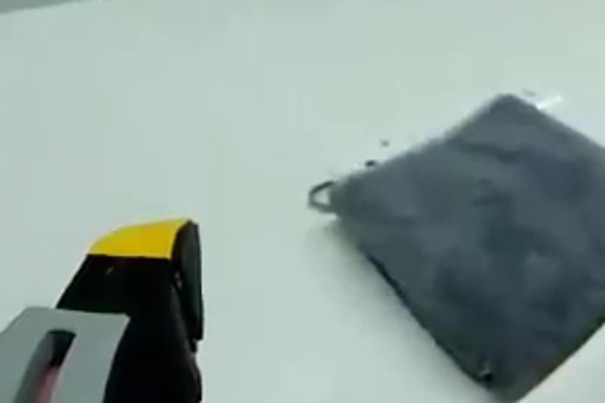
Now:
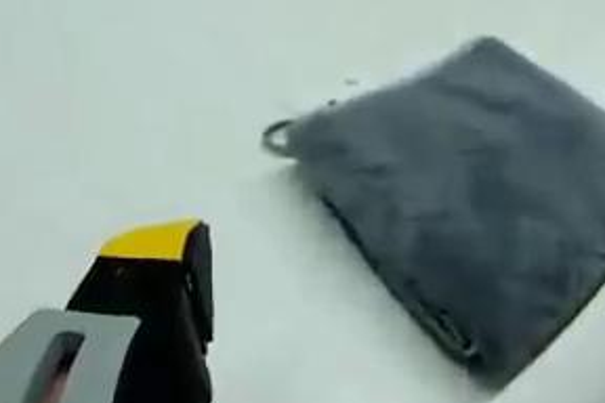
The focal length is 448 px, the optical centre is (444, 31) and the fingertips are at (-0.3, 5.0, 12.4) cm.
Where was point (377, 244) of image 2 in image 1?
[407, 284]
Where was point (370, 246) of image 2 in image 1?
[402, 286]
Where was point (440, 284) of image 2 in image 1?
[457, 315]
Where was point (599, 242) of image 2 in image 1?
[604, 274]
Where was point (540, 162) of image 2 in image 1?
[547, 205]
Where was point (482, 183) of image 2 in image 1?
[494, 228]
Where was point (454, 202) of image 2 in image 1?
[470, 245]
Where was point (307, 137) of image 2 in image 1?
[348, 197]
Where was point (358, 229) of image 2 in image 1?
[391, 272]
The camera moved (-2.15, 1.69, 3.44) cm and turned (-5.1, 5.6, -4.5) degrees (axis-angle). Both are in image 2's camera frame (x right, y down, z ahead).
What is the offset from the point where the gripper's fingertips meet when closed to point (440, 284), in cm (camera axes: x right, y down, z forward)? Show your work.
Match in image 1: (457, 315)
Lens distortion: large, but it mostly cancels out here
With the camera's turn undone = (457, 315) rotated by (5.1, -5.6, 4.5) degrees = (394, 261)
Shift in x = 394 − 440 = -46 px
Pixels from centre = 394 − 444 = -50 px
Depth = (focal length × move right − pixels from centre × move ahead) / shift = (448 × (-2.15) − (-50) × 3.44) / (-46) = (-963.2 − (-172)) / (-46) = -791.2 / (-46) = 17.2 cm
Right of the camera ≈ -0.2 cm
Down from the camera ≈ 11.0 cm
From the fingertips = (right, down, depth) − fingertips = (-0.2, 11.0, 17.2) − (-0.3, 5.0, 12.4) = (0.1, 6.0, 4.8) cm
Would closing now pinch that exact spot? no
